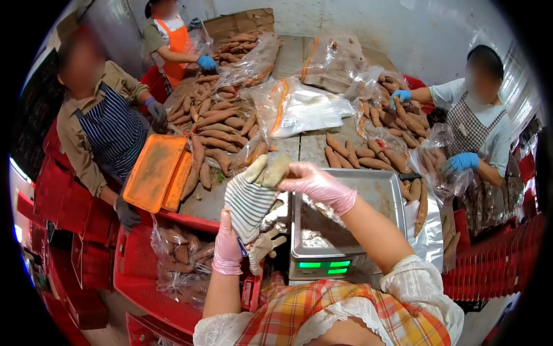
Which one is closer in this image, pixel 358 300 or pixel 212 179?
pixel 358 300

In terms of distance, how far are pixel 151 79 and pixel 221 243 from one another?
7.541 ft

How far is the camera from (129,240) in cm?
49.8

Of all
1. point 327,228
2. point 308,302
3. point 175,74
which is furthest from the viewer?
point 175,74

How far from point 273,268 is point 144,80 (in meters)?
2.587

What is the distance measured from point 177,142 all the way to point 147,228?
0.437 m

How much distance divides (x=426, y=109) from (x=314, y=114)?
165.0cm

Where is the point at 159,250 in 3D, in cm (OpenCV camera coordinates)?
(-49.4, 31.9, 54.2)

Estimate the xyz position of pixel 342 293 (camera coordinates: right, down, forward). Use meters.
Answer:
(0.109, 0.213, 0.245)

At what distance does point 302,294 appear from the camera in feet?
0.847

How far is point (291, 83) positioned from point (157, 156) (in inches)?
25.41

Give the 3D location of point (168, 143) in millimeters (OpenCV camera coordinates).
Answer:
(-423, -110, 567)

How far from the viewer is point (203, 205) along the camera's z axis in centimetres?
55.8

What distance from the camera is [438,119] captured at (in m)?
1.629

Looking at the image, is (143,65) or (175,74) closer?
(175,74)

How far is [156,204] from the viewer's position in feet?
1.504

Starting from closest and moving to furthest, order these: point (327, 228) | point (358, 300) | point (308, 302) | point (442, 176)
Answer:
point (358, 300), point (308, 302), point (327, 228), point (442, 176)

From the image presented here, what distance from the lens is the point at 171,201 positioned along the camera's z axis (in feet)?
1.671

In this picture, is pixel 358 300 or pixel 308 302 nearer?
pixel 358 300

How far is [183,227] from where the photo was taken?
629 millimetres

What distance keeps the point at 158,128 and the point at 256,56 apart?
2.045 ft

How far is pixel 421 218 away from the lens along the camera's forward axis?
49.0cm

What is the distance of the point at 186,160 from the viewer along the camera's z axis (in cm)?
58.0
